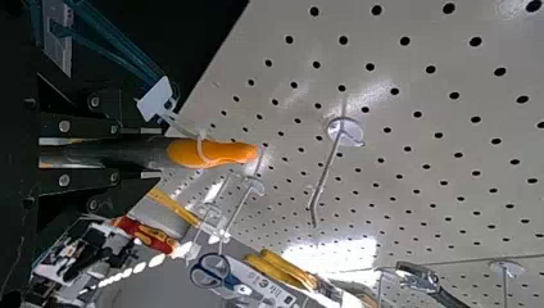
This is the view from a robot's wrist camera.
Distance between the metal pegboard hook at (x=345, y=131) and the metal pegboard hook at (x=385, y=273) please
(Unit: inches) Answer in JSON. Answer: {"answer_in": 12.9}
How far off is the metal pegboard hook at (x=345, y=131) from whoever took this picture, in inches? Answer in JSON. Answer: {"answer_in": 10.1}
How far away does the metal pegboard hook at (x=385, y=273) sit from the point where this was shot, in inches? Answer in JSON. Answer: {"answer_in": 18.3}
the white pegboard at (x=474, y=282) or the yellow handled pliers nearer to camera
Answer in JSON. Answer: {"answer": "yellow handled pliers"}
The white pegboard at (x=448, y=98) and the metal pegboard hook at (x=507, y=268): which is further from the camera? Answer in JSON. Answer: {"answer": "metal pegboard hook"}
